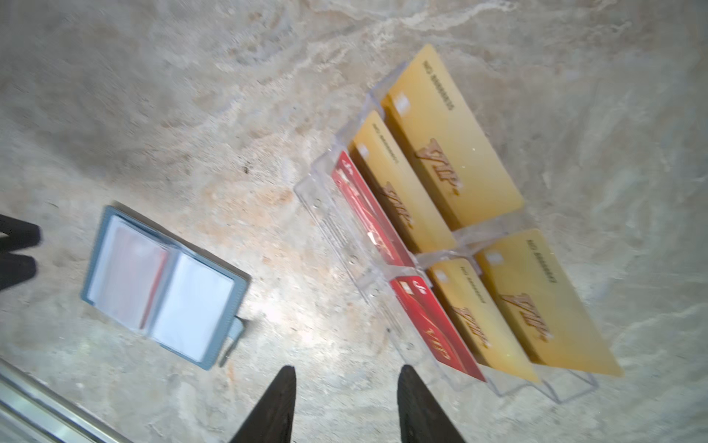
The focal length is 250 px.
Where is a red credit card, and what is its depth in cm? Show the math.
Position in the image: (429, 317)
Edge pixels: (403, 276), (463, 372)
Apparent size = √((463 − 403)² + (372 − 276)²) = 113 px
True size ≈ 8.4 cm
Distance from the camera = focal length × true size / apparent size = 250 × 8.4 / 113 = 18.6 cm
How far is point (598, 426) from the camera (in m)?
0.244
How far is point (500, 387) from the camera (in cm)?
24.7
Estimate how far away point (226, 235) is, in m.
0.250
